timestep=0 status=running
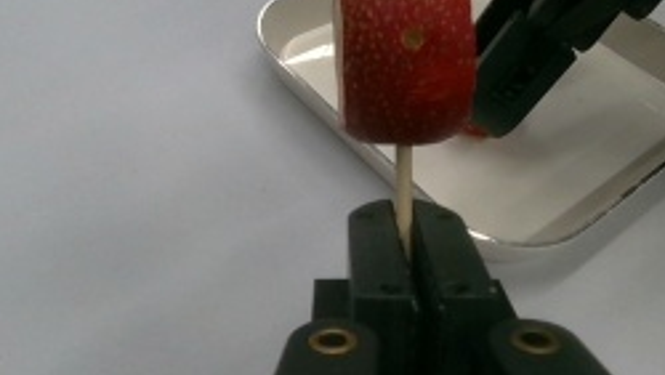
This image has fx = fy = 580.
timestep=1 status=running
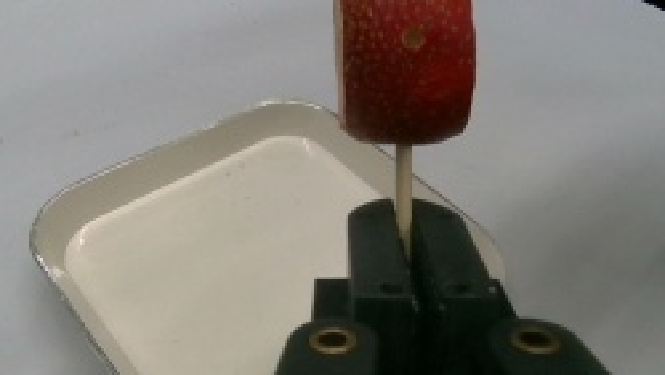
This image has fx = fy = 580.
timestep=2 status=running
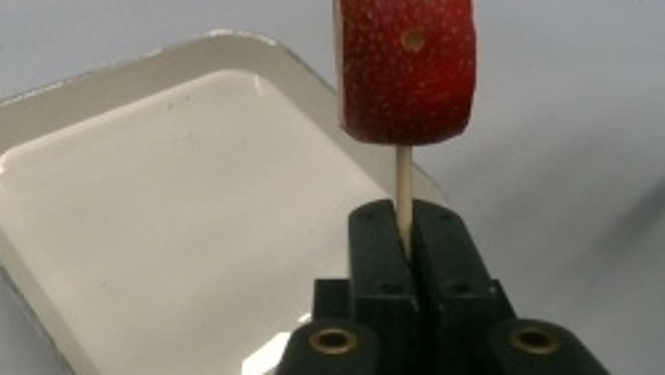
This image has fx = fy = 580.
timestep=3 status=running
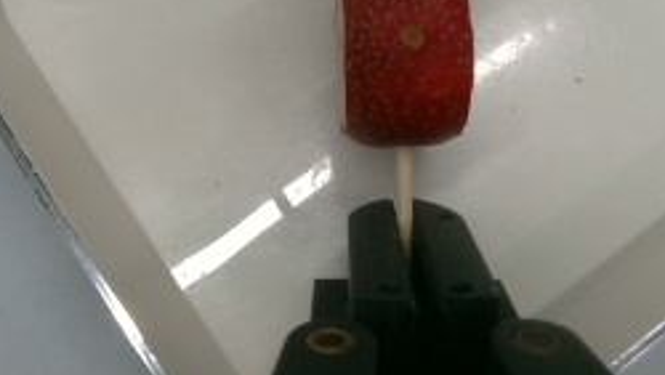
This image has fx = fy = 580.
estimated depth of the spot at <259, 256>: 11 cm
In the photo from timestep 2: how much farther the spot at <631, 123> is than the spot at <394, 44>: 24 cm
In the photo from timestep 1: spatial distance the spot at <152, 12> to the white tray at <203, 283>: 22 cm
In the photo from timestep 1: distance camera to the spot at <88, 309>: 22 cm
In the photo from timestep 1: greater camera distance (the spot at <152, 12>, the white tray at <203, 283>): the spot at <152, 12>
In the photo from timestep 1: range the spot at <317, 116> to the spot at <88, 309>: 14 cm
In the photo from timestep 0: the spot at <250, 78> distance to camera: 23 cm
